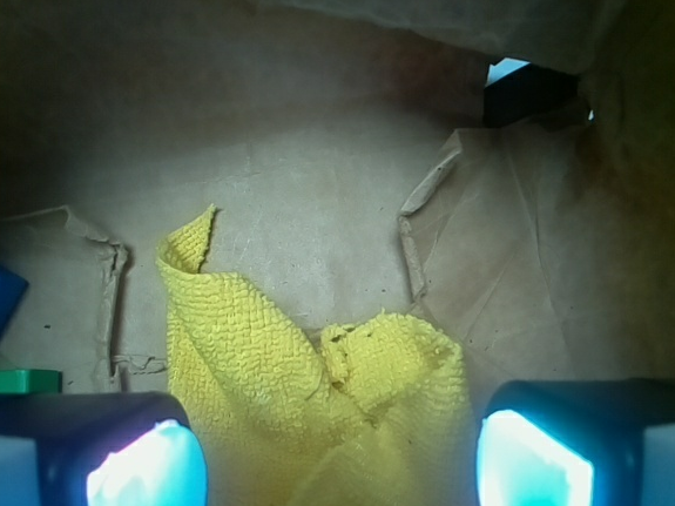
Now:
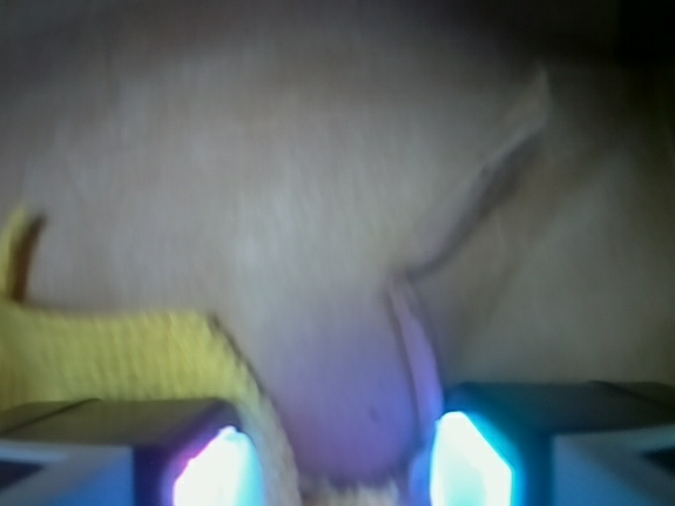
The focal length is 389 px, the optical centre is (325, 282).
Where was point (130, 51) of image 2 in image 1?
[255, 131]
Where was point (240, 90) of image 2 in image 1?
[307, 149]
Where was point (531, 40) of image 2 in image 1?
[434, 118]
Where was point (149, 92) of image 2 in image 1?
[266, 150]
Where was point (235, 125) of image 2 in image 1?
[306, 164]
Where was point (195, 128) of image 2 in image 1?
[288, 166]
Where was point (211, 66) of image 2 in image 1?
[293, 138]
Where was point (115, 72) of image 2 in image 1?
[249, 141]
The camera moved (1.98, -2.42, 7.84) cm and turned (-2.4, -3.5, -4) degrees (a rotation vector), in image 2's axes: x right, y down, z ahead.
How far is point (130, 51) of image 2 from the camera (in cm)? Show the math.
Same point in image 1: (255, 131)
Lens distortion: too large to triangulate
Depth ≈ 6.2 cm
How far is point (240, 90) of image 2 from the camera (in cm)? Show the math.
Same point in image 1: (307, 149)
Lens distortion: small
With the camera's turn undone = (307, 149) rotated by (2.4, 3.5, 4) degrees = (341, 130)
Shift in x = 341 − 240 = 101 px
Pixels from centre = 341 − 325 = 16 px
Depth = (focal length × move right − pixels from centre × move ahead) / shift = (389 × 1.98 − 16 × 7.84) / 101 = (770.22 − 125.44) / 101 = 644.78 / 101 = 6.4 cm
